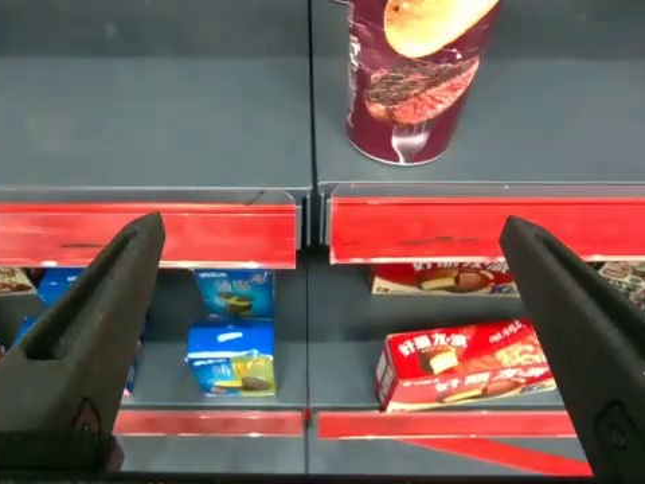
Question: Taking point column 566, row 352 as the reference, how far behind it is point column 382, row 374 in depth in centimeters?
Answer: Point column 382, row 374 is 44.2 cm farther back.

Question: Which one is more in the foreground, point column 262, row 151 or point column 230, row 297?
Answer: Pretty sure it's point column 262, row 151.

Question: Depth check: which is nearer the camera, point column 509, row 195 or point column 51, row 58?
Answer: Looks like point column 509, row 195.

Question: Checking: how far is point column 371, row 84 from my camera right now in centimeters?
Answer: About 22.3 cm.

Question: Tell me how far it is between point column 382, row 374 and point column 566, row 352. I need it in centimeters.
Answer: Straight line: 46.3 cm.

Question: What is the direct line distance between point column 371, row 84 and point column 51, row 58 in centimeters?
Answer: I get 25.7 cm.

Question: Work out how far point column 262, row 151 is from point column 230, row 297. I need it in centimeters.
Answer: About 34.4 cm, straight-line.

